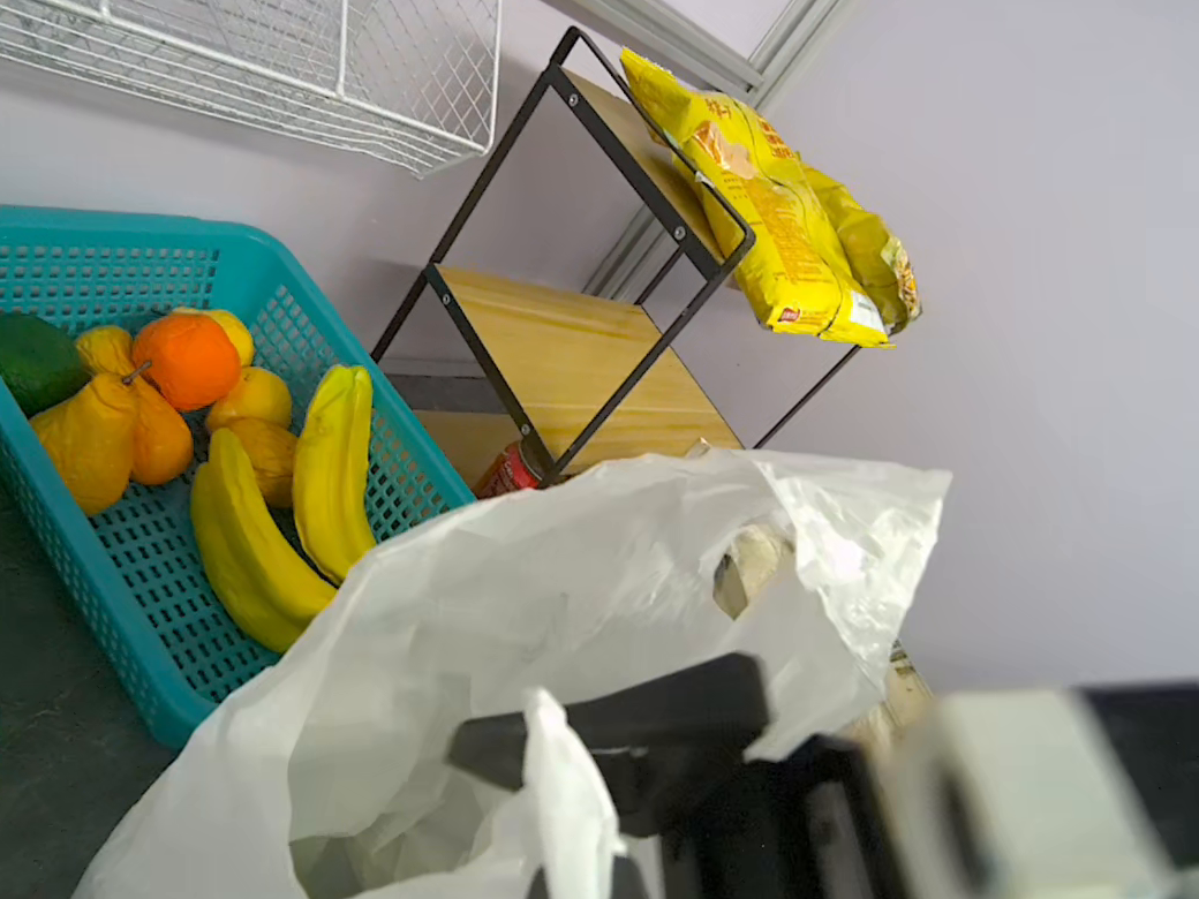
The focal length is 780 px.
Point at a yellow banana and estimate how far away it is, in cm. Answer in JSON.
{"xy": [268, 589], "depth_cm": 49.2}
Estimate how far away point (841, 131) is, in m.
0.802
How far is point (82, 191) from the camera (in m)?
0.533
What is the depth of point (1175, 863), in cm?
9.6
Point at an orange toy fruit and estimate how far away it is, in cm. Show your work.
Position in the image: (190, 359)
Opposite edges: (157, 385), (221, 328)
Size in the image = sqrt((221 - 157)^2 + (385 - 328)^2) = 86 px
Real size ≈ 5.7 cm
Depth = focal length * real size / size in the image = 780 * 5.7 / 86 = 51.7 cm
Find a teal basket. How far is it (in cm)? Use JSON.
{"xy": [75, 267], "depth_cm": 53.0}
